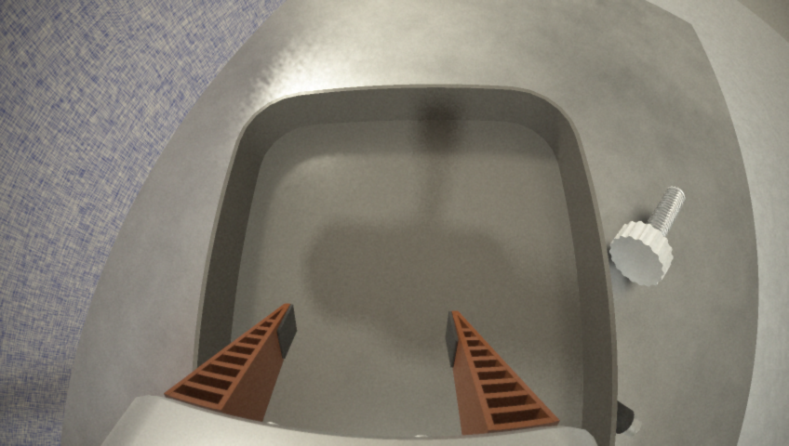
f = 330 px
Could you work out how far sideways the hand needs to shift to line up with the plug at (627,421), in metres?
0.16 m to the right
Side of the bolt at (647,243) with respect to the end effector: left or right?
right
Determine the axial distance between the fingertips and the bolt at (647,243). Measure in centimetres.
4 cm
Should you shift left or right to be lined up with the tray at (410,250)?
right
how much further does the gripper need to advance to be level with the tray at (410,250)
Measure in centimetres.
9 cm
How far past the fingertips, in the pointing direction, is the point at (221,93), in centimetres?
22 cm
